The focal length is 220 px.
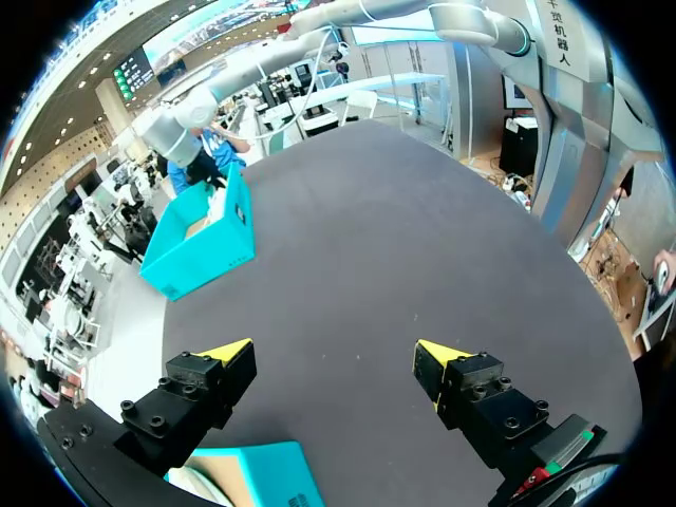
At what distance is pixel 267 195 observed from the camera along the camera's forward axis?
0.695 m

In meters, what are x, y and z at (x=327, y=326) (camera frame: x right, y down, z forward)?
(-0.013, 0.115, 0.365)

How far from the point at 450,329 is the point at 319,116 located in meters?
3.200

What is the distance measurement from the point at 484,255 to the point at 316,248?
0.350 metres

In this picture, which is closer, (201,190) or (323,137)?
(201,190)

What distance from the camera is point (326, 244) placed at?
485mm

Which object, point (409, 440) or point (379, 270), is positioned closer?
point (409, 440)

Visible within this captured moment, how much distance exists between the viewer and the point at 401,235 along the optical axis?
0.446 metres

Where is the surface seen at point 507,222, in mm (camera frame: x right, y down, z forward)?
(385, -82, 389)

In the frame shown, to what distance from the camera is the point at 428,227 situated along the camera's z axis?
1.447 feet

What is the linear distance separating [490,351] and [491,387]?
288 millimetres

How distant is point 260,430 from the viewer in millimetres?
268

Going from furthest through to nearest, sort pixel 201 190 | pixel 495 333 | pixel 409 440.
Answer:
pixel 201 190 → pixel 495 333 → pixel 409 440

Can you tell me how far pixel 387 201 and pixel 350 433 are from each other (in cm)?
48.9

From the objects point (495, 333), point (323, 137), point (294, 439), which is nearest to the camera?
point (294, 439)

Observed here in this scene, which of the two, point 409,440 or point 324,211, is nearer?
point 409,440

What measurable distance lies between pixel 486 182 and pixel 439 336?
0.448 meters

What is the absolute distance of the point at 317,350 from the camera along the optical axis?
343 mm

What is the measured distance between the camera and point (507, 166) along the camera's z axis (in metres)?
1.523

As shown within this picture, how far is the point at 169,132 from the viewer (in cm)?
36.7

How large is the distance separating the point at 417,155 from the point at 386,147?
134 millimetres

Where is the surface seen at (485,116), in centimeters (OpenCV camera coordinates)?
(138.3, -131.5, 140.4)

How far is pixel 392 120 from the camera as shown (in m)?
2.882
